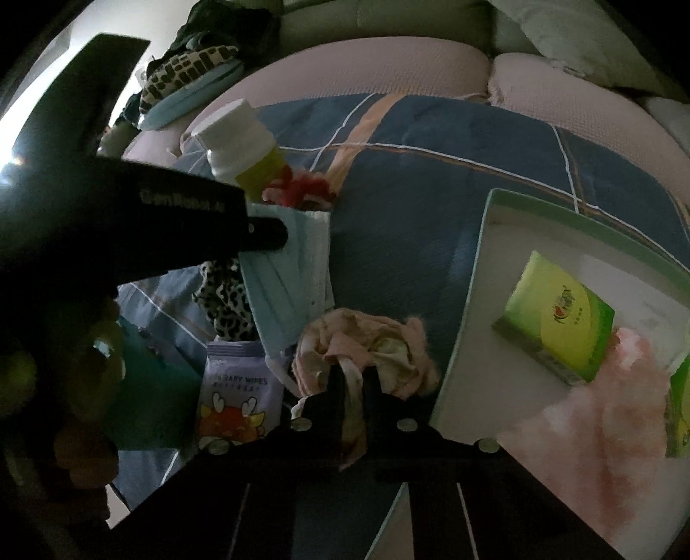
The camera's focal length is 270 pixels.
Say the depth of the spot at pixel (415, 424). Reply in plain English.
The z-distance from the camera to the spot at pixel (415, 424) is 7.9 centimeters.
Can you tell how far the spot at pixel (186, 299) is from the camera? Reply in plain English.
The spot at pixel (186, 299) lies at roughly 19.7 centimeters from the camera.
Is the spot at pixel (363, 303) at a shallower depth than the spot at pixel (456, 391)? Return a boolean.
false
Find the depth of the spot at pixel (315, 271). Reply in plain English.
Relative to the camera, the spot at pixel (315, 271) sits at a depth of 15.4 centimeters.
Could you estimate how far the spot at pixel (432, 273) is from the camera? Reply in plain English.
The spot at pixel (432, 273) is at a depth of 15.2 centimeters.
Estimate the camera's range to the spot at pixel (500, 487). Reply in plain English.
The distance between the lens and the spot at pixel (500, 487) is 4.9 centimeters.
